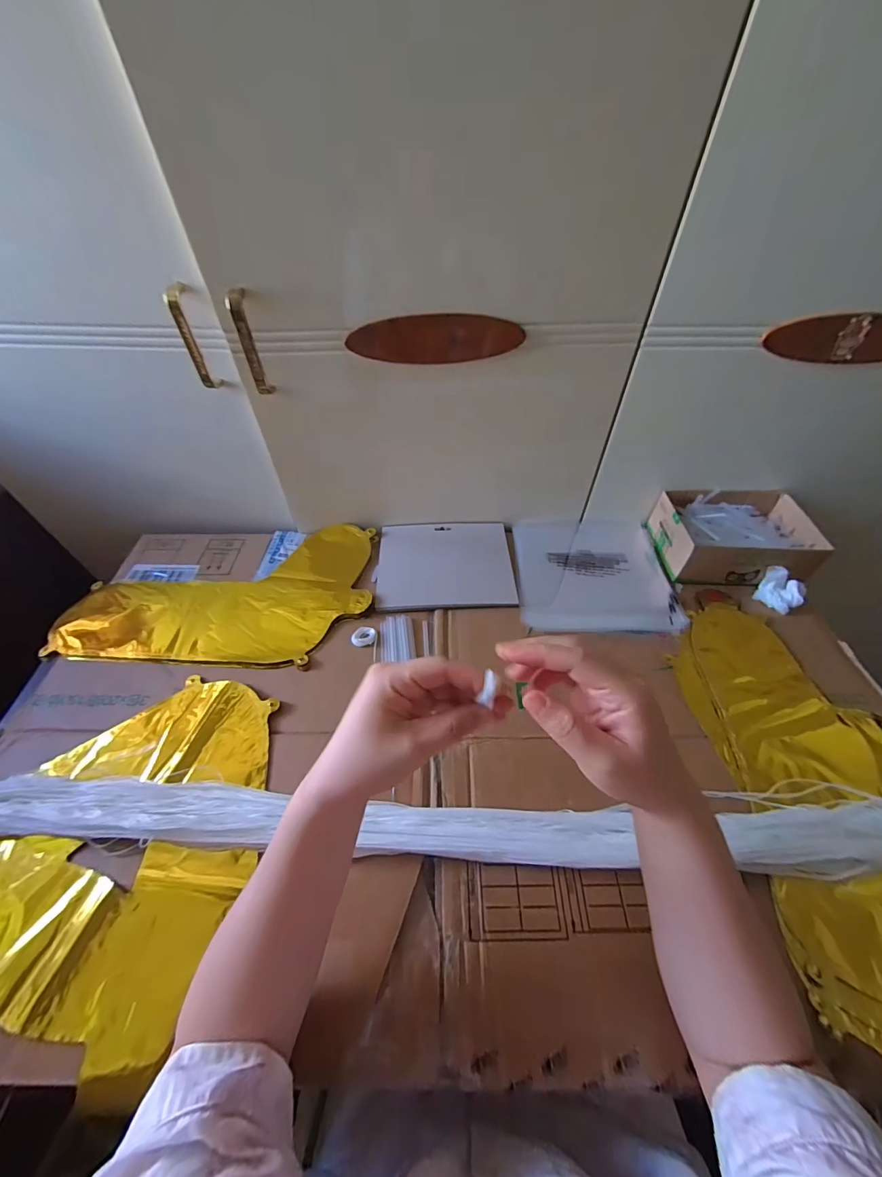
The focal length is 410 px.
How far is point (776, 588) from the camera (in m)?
0.539
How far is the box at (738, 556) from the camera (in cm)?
59.9
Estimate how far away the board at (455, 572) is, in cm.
60.4
